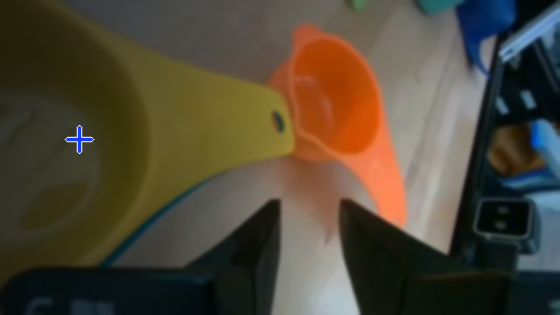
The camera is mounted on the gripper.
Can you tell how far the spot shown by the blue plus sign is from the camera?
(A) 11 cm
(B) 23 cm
(A) 11 cm
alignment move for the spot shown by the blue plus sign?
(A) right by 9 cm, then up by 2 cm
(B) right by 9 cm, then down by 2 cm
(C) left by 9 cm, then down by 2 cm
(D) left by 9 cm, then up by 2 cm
(D) left by 9 cm, then up by 2 cm
